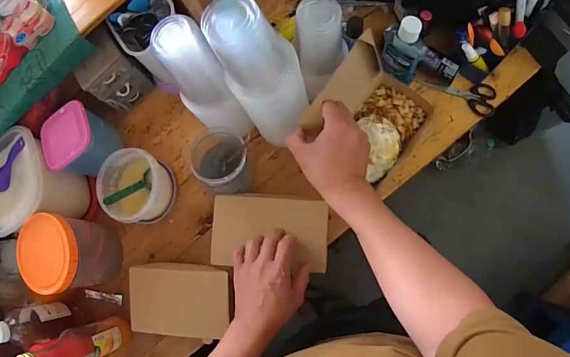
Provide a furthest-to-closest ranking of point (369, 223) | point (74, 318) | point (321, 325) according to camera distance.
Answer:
point (74, 318)
point (321, 325)
point (369, 223)

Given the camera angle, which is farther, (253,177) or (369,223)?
(253,177)

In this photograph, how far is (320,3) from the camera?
453mm

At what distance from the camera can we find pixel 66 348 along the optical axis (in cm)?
50.1

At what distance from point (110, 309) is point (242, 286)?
0.330 meters

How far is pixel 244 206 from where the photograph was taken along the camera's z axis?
1.982 ft

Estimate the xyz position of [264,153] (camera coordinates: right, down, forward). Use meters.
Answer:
(-0.036, -0.044, 0.681)

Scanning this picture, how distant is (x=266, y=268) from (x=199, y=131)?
0.302 m

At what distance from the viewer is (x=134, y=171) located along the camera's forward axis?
65.4cm

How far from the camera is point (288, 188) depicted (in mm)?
646

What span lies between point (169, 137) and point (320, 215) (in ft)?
1.047

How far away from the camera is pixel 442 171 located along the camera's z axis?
132.6cm

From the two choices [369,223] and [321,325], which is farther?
[321,325]

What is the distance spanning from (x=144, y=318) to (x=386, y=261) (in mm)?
422

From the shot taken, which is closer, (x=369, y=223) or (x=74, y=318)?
(x=369, y=223)

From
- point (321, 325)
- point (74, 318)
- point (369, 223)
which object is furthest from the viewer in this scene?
point (74, 318)

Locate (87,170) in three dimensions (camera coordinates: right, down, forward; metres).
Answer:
(-0.399, -0.023, 0.708)

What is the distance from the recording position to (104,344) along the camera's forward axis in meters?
0.552

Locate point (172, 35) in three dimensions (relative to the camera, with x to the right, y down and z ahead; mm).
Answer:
(-129, -158, 399)

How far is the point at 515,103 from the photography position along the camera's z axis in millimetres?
884

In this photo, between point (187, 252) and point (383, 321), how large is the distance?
0.357 metres

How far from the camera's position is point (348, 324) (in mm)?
597

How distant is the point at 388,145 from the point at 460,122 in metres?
0.157
